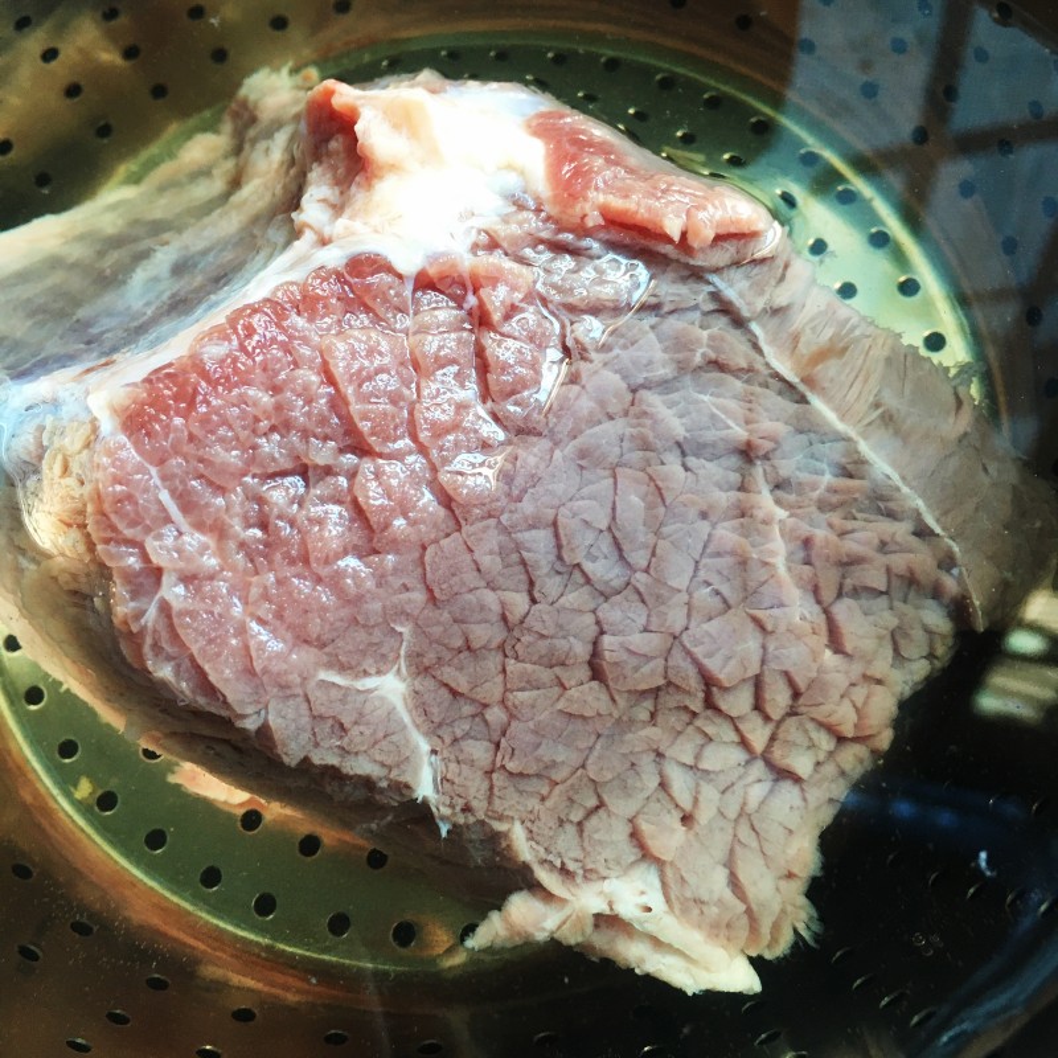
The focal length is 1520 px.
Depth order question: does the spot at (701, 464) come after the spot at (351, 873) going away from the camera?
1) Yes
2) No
2
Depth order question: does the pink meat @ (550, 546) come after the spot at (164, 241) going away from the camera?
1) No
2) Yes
1
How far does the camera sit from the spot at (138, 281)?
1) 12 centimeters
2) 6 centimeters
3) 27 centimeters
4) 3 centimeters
3
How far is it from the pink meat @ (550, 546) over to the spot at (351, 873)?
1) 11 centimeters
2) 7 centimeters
1
